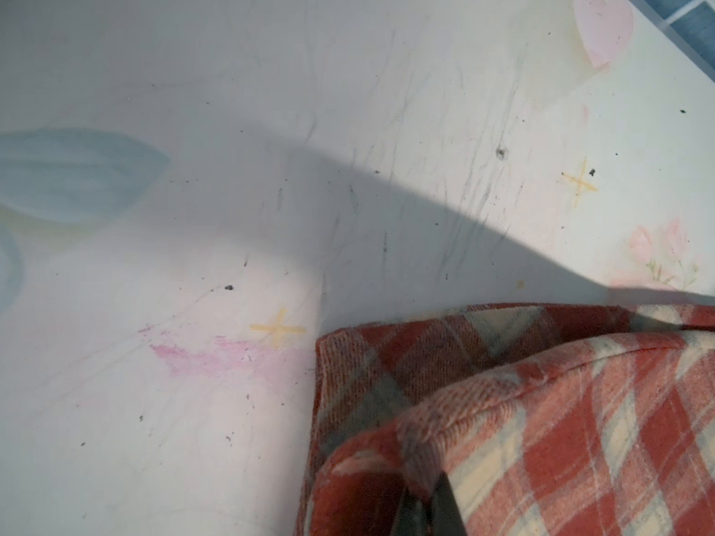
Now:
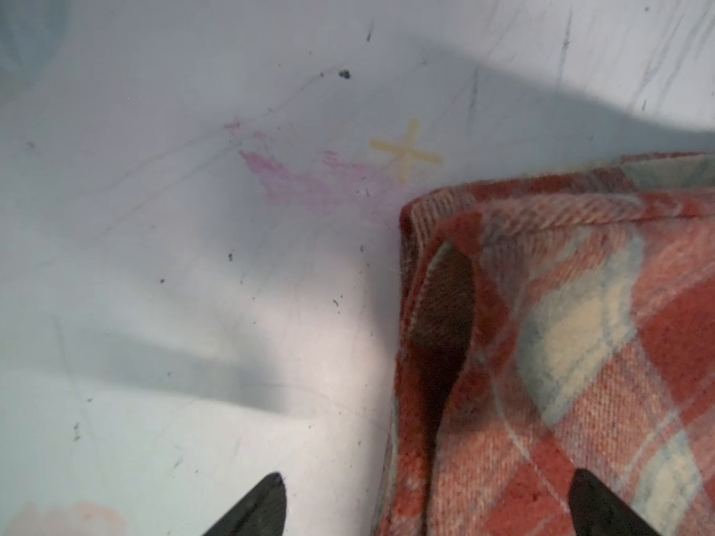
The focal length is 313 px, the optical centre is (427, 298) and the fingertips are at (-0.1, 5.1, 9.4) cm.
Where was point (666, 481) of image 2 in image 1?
out of view
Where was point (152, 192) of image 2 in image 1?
[79, 381]
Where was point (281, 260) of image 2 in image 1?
[182, 414]
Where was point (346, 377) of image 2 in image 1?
[239, 494]
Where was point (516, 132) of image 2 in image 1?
[358, 305]
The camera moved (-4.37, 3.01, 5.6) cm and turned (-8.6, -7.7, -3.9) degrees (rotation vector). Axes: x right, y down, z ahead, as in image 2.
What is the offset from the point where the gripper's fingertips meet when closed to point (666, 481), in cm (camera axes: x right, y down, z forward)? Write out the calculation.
Same point in image 1: out of view, so can't triangulate
Estimated depth ≈ 13.9 cm
Right of the camera ≈ 10.7 cm
Down from the camera ≈ 7.6 cm
From the fingertips = (right, down, depth) - fingertips = (10.7, 7.6, 13.9) - (-0.1, 5.1, 9.4) = (10.8, 2.5, 4.5) cm
Between the fingers? no
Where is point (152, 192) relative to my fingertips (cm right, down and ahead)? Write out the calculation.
Same point in image 1: (79, 381)
Lens distortion: small, but non-square pixels can throw off triangulation
Estimated depth ≈ 8.9 cm
Right of the camera = (x - centre x) * depth / focal length = (152 - 427) * 8.9 / 313 = -7.8 cm
Down from the camera = (y - centre y) * depth / focal length = (192 - 298) * 8.9 / 313 = -3.0 cm
From the fingertips = (right, down, depth) - fingertips = (-7.8, -3.0, 8.9) - (-0.1, 5.1, 9.4) = (-7.7, -8.1, -0.5) cm
Between the fingers? no
